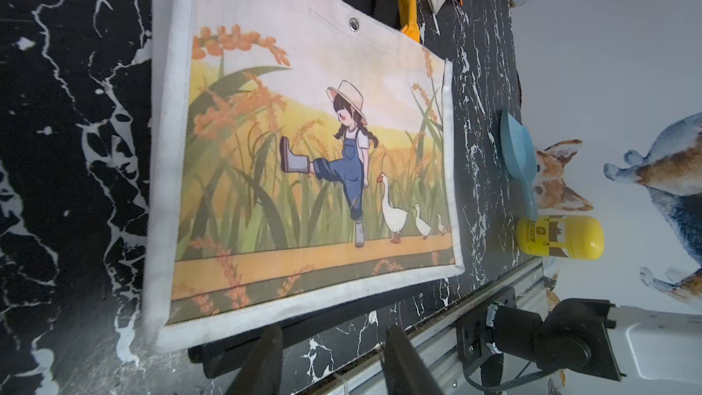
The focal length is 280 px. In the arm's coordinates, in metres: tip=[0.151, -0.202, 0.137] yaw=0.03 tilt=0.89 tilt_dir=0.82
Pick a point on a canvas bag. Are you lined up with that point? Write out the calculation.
Canvas bag: pixel (255, 257)
Where the gripper would land if lowered vertically: (230, 287)
Error right in the picture ≈ 0.015 m
Error up in the picture ≈ 0.015 m
Picture right, in the arm's axes = (cos(yaw), sin(yaw)) = (cos(0.03), sin(0.03)) = (1.000, 0.030)
Picture up, in the arm's axes = (-sin(yaw), cos(yaw)) = (-0.030, 1.000)
Move = error right × picture right + error up × picture up = 0.015 × (1.000, 0.030) + 0.015 × (-0.030, 1.000) = (0.015, 0.015) m
Target = tip + move = (0.151, -0.202) + (0.015, 0.015) = (0.166, -0.187) m
Distance to move = √(0.015² + 0.015²) = 0.021 m
Lined up (within 0.02 m)? 0.021 ≥ 0.02, so no
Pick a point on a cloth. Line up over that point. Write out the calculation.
Cloth: pixel (342, 170)
Where the gripper would land if lowered vertically: (230, 287)
Error right in the picture ≈ 0.095 m
Error up in the picture ≈ 0.077 m
Picture right, in the arm's axes = (cos(yaw), sin(yaw)) = (cos(0.03), sin(0.03)) = (1.000, 0.030)
Picture up, in the arm's axes = (-sin(yaw), cos(yaw)) = (-0.030, 1.000)
Move = error right × picture right + error up × picture up = 0.095 × (1.000, 0.030) + 0.077 × (-0.030, 1.000) = (0.093, 0.080) m
Target = tip + move = (0.151, -0.202) + (0.093, 0.080) = (0.244, -0.122) m
Distance to move = √(0.093² + 0.080²) = 0.123 m
Lined up before the move (within 0.02 m)? 0.123 ≥ 0.02, so no
